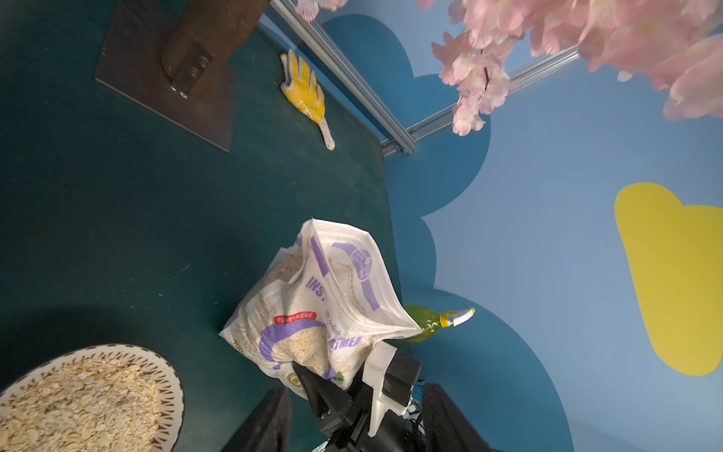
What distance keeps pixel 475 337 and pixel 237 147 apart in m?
0.677

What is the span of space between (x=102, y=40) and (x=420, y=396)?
2.368 ft

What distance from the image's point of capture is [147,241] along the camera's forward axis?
263 millimetres

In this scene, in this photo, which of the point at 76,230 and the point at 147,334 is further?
the point at 147,334

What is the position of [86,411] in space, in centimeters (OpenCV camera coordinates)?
(-19.4, 11.1, 17.9)

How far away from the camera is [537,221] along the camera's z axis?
0.615 meters

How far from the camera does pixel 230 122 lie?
36.7cm

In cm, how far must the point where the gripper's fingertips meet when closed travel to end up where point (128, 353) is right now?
21.5

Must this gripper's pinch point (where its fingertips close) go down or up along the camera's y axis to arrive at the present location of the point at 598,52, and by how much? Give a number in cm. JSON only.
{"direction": "up", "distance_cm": 16.7}

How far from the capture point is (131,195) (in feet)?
0.850

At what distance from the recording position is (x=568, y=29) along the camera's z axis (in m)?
0.161

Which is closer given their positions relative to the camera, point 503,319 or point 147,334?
point 147,334

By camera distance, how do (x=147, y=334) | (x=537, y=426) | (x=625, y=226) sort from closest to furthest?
1. (x=147, y=334)
2. (x=625, y=226)
3. (x=537, y=426)

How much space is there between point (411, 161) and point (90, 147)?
2.321ft

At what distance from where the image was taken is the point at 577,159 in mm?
586

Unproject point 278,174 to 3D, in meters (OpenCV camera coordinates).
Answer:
(-0.134, -0.109, 0.427)

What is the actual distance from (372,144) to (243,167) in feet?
1.505

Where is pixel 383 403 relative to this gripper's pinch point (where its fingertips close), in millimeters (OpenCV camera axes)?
(23, 84, 133)

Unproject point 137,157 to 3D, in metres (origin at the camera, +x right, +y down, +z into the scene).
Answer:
(-0.234, -0.087, 0.269)

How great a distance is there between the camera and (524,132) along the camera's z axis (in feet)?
2.108

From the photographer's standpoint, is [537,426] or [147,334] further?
[537,426]

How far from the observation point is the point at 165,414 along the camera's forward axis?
0.217m

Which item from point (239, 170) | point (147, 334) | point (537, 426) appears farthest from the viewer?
point (537, 426)

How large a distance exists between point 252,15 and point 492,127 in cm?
63.8

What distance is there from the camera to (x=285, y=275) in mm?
241

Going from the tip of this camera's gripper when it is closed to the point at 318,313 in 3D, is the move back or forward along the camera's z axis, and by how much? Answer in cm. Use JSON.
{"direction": "forward", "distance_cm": 13.0}

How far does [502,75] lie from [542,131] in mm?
401
